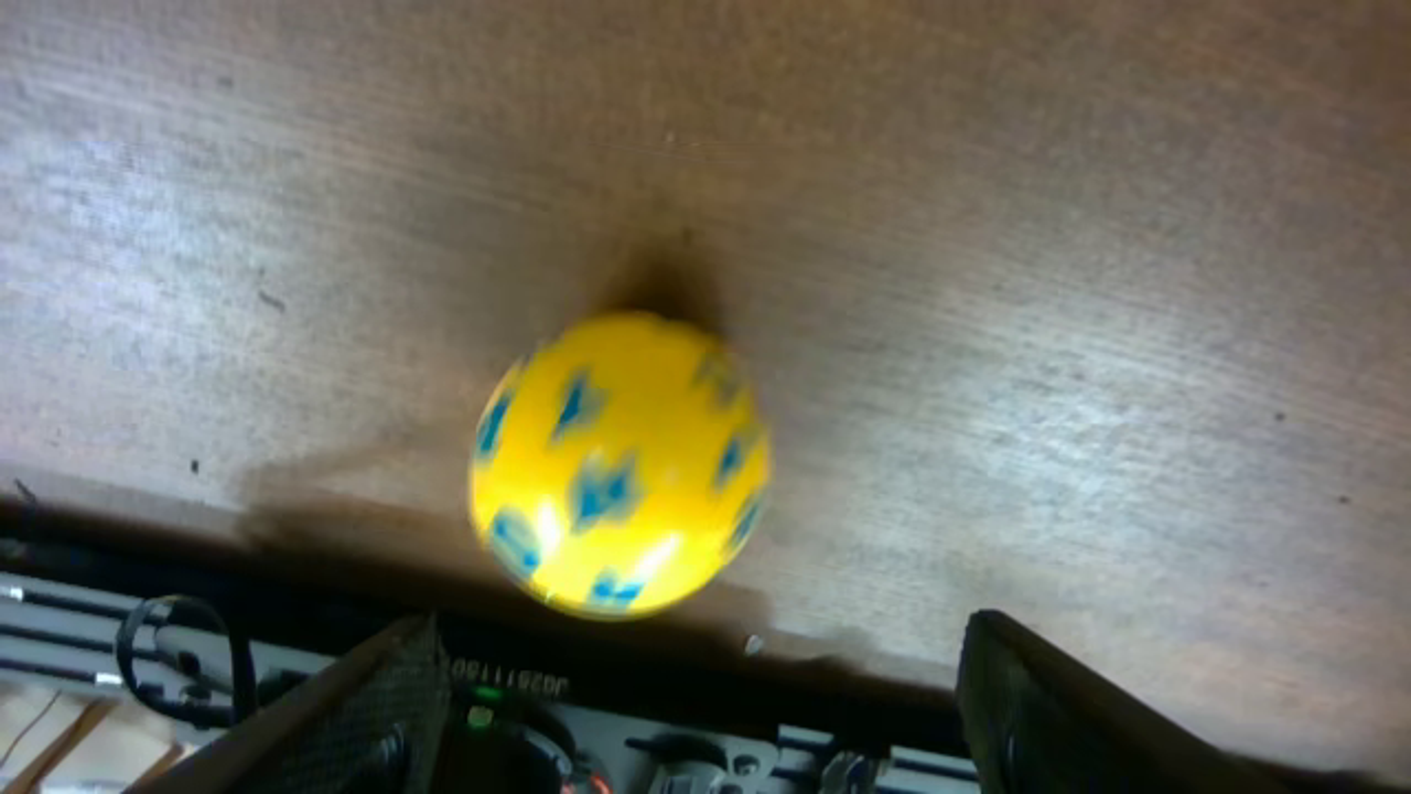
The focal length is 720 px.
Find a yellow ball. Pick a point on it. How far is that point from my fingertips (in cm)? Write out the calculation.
Where the fingertips would meet: pixel (700, 651), depth ≈ 9.5 cm
Yellow ball: pixel (620, 464), depth ≈ 13.3 cm
Ahead = object depth - fingertip depth = 13.3 - 9.5 = 3.8 cm
Right of the fingertips ≈ -1.5 cm
Down from the fingertips ≈ -2.1 cm
Distance = √(ahead² + right² + down²) = √(3.8² + (-1.5)² + (-2.1)²) = 4.6 cm
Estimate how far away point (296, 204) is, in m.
0.163
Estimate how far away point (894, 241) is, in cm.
16.4
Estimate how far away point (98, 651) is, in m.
0.225
